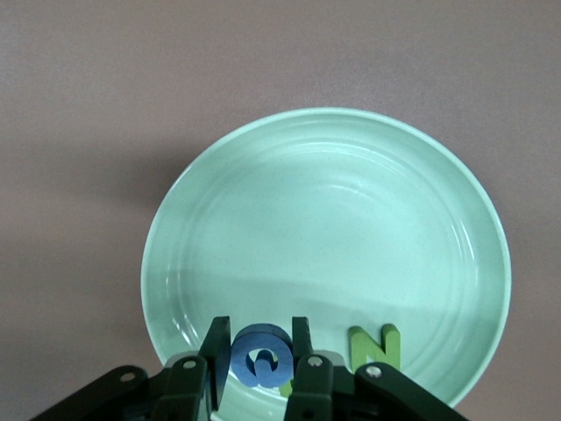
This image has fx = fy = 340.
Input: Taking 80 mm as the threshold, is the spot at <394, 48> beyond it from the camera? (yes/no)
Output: Yes
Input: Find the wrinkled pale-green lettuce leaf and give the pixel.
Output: Can't see any wrinkled pale-green lettuce leaf
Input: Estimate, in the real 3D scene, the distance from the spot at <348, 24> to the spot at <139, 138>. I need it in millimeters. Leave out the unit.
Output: 132
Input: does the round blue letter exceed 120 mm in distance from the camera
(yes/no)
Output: Yes
